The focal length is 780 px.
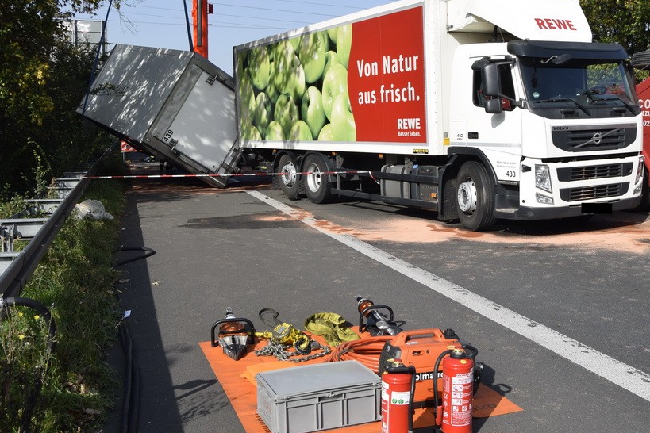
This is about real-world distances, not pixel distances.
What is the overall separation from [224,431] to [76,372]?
132 centimetres

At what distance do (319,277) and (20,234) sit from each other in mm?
3314

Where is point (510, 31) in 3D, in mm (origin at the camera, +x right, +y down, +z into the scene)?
(2787, -2782, 11625)

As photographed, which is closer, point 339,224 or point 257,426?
point 257,426

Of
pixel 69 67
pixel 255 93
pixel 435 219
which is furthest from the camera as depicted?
pixel 69 67

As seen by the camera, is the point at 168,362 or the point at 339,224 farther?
the point at 339,224

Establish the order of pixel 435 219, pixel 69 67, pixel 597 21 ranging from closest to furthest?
pixel 435 219 → pixel 69 67 → pixel 597 21

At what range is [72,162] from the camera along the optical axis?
54.4 feet

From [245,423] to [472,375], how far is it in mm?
1467

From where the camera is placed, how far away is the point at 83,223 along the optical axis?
11878 mm

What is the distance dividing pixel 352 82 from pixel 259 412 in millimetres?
10473

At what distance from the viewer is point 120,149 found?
3197 centimetres

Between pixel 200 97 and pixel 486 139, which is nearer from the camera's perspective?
pixel 486 139

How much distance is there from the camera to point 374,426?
15.7 feet

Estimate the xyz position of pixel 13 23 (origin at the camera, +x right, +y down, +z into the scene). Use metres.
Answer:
(-5.62, -3.49, 14.35)

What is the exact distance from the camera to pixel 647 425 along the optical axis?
184 inches

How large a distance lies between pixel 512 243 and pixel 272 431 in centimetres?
729

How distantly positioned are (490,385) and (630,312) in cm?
245

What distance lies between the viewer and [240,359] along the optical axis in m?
6.23

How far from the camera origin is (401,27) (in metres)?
13.1

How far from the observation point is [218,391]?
18.2 feet

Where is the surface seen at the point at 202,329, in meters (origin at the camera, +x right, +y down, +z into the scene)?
(-1.10, 1.02, 7.13)

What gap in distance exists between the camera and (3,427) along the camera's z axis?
13.2ft
